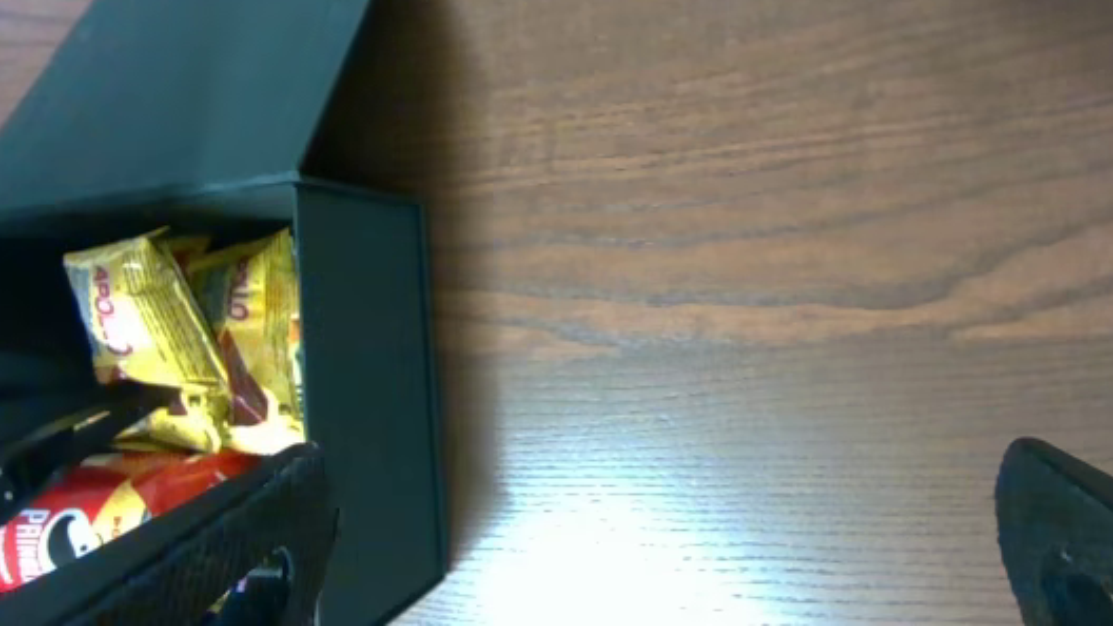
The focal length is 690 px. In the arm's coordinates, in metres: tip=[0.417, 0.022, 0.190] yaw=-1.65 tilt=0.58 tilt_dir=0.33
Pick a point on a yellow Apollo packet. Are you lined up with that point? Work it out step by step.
Yellow Apollo packet: at (152, 348)
Where the gripper would land: (779, 372)
Offset right in the picture ~ -0.263 m
Offset up in the picture ~ 0.008 m
Picture right, in the arm's axes = (cos(yaw), sin(yaw)) = (cos(-1.65), sin(-1.65)) = (-0.079, -0.997)
Picture up, in the arm's axes = (-sin(yaw), cos(yaw)) = (0.997, -0.079)
Move = offset right * picture right + offset up * picture up = -0.263 * (-0.079, -0.997) + 0.008 * (0.997, -0.079) = (0.029, 0.262) m
Goal = tip + move = (0.417, 0.022) + (0.029, 0.262) = (0.446, 0.284) m
Length of the move = sqrt(0.029**2 + 0.262**2) = 0.264 m
Lined up (within 0.02 m)? 0.264 >= 0.02, so no
